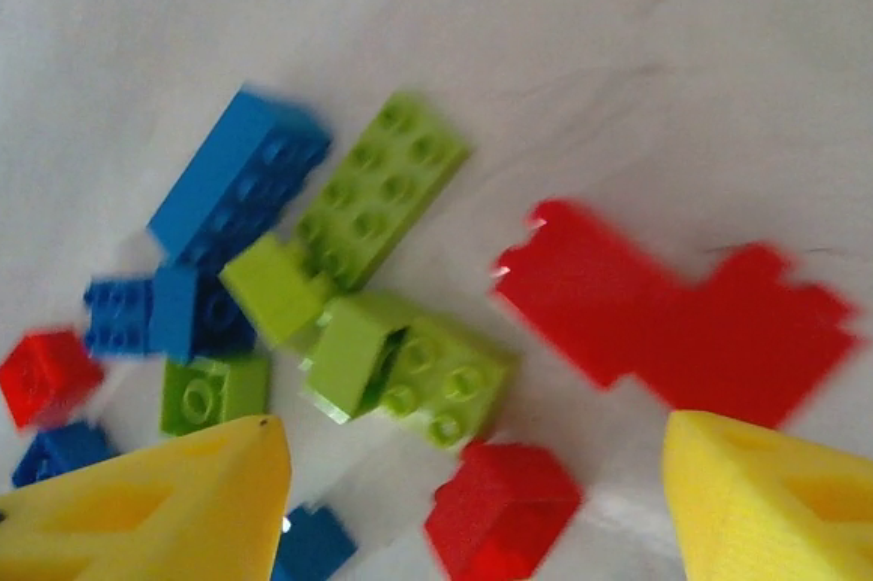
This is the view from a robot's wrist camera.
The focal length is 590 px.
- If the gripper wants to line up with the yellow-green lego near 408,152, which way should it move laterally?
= left
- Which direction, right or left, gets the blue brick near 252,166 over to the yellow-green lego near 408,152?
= right
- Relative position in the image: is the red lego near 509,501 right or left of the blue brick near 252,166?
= right
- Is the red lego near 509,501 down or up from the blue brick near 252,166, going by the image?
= down
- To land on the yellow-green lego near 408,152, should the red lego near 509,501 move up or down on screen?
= up
